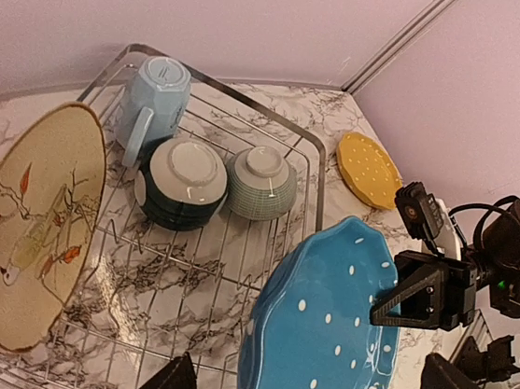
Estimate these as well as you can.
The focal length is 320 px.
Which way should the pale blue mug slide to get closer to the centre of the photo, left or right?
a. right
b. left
a
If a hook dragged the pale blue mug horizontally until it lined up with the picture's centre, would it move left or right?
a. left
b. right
b
